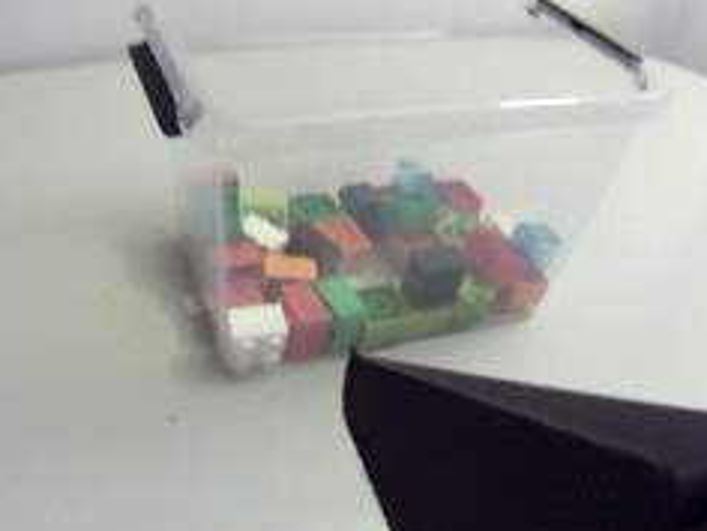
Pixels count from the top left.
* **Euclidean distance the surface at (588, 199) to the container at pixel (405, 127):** 170 mm
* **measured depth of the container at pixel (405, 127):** 287 mm
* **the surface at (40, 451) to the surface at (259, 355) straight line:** 134 mm
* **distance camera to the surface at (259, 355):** 387 mm
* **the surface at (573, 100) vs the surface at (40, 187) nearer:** the surface at (573, 100)
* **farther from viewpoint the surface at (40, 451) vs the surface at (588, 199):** the surface at (588, 199)
